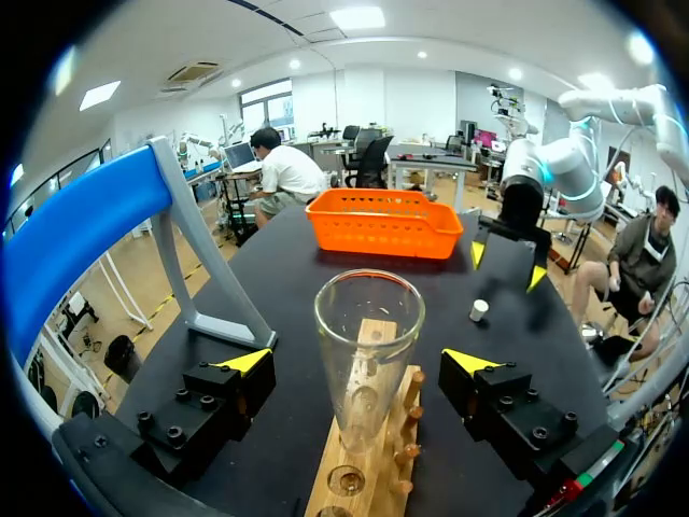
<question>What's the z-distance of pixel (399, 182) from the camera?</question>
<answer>About 65.2 inches.</answer>
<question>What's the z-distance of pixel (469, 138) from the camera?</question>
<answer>About 151.1 inches.</answer>
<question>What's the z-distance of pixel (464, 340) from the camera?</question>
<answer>About 10.5 inches.</answer>
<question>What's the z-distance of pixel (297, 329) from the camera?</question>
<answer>About 11.7 inches.</answer>
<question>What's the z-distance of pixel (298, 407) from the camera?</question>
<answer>About 8.1 inches.</answer>
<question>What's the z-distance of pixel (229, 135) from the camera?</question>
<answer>About 97.0 inches.</answer>
